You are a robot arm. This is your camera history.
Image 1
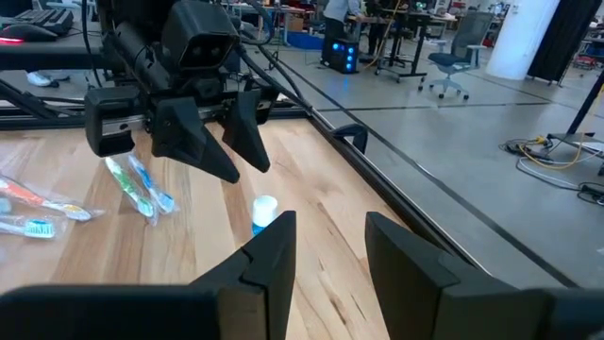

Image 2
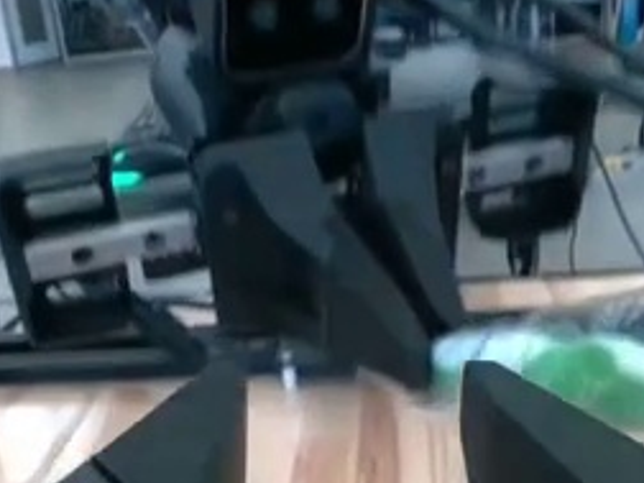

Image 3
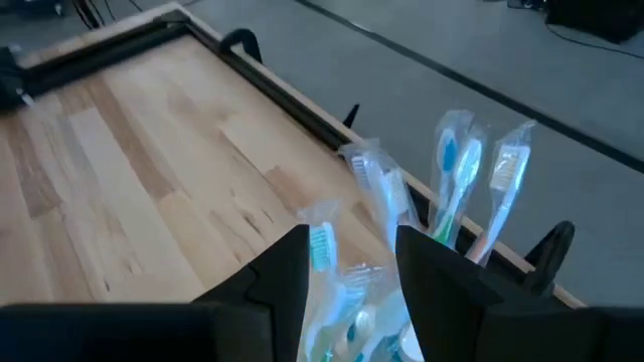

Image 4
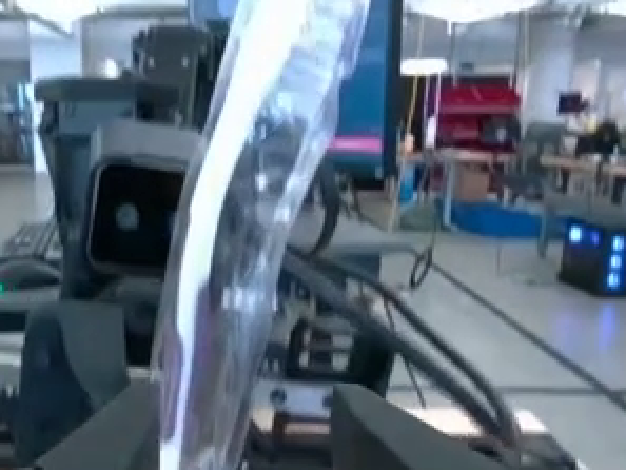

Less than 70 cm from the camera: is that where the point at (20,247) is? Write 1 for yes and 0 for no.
0
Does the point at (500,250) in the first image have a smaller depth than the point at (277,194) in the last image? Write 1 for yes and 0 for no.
0
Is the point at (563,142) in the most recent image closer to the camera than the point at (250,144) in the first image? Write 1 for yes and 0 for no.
0
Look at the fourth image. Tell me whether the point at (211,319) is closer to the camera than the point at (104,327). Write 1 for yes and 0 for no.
1
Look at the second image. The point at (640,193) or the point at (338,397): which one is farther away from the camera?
The point at (640,193).
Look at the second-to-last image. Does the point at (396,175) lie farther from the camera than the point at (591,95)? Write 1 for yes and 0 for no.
0
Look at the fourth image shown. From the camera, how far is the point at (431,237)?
~600.6 cm.
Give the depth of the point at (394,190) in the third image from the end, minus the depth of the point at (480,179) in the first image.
-208.2 cm.
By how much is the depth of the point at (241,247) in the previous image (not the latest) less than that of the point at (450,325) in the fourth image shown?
359.5 cm.
